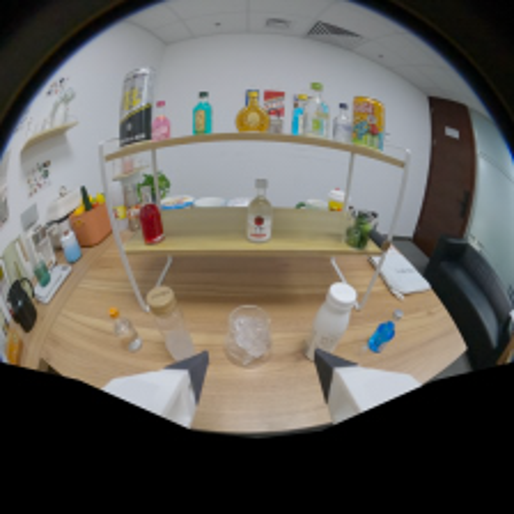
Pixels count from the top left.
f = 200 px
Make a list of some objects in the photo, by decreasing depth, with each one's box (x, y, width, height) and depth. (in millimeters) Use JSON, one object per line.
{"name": "wooden two-tier shelf", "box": [99, 133, 312, 177], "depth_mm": 360}
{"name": "glass of ice", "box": [225, 305, 46, 62], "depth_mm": 316}
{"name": "yellow liquor bottle", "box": [236, 92, 32, 41], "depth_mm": 303}
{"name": "white bottle", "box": [333, 103, 20, 39], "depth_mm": 300}
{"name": "small blue bottle", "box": [291, 94, 16, 41], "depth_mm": 300}
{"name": "clear liquor bottle", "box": [248, 179, 25, 64], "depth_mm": 293}
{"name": "small blue bottle", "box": [367, 310, 37, 43], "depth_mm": 287}
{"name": "teal bottle", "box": [193, 92, 18, 43], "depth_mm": 286}
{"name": "red liquid bottle", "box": [140, 186, 25, 57], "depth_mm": 285}
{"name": "small bottle with orange cap", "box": [108, 307, 34, 44], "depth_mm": 274}
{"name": "white bottle", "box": [305, 282, 51, 78], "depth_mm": 243}
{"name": "white bottle", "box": [147, 287, 48, 73], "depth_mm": 226}
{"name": "clear liquor bottle", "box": [305, 83, 25, 55], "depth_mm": 215}

